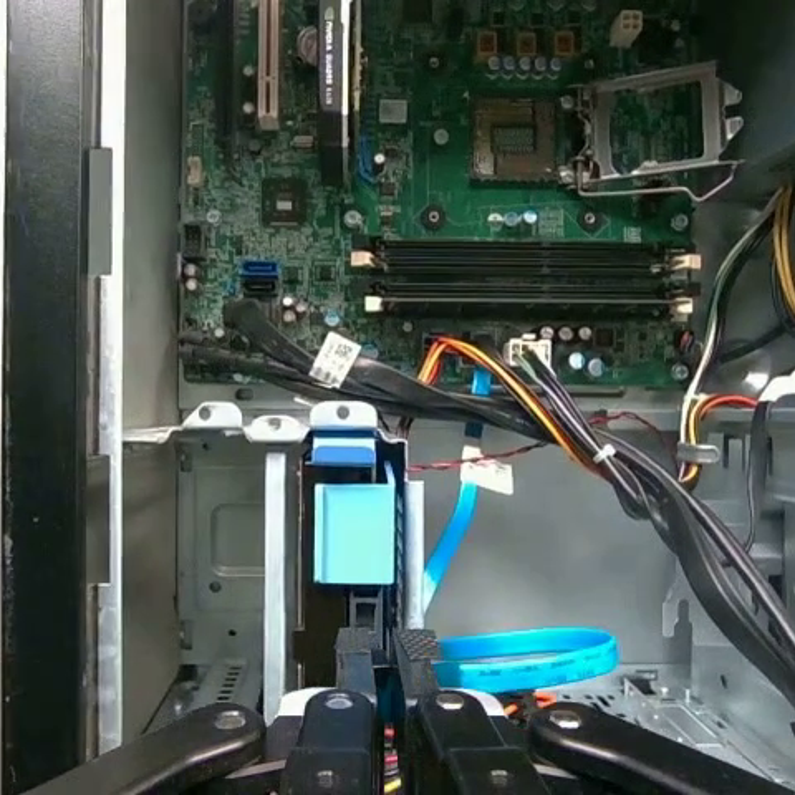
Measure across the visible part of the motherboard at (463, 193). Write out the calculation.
True span ≈ 24.3 cm
Edge pixels: (183, 193), (693, 193)
Span in the image = 693 - 183 = 510 px
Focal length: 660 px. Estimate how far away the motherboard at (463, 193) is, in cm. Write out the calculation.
Distance = focal length * true span / span in the image = 660 * 24.3 / 510 = 31.4 cm
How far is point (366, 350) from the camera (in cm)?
30.7
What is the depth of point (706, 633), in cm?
26.9
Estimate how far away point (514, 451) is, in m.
0.280
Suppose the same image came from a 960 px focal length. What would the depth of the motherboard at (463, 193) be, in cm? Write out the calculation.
Distance = focal length * true span / span in the image = 960 * 24.3 / 510 = 45.7 cm
